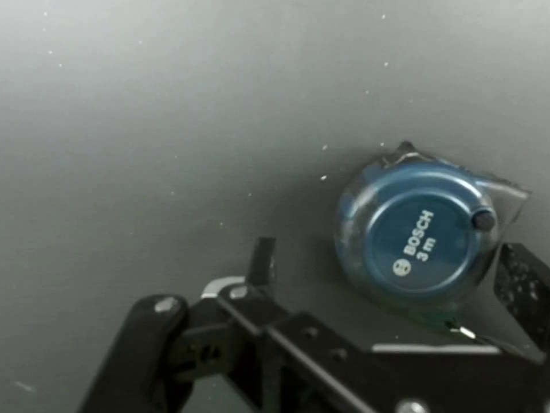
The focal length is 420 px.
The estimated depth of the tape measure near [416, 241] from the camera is 14.8 cm.
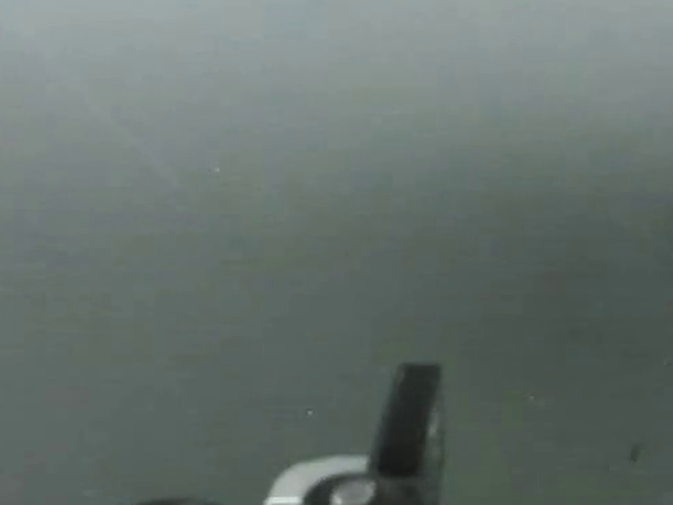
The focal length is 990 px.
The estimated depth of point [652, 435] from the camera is 46.4 cm.
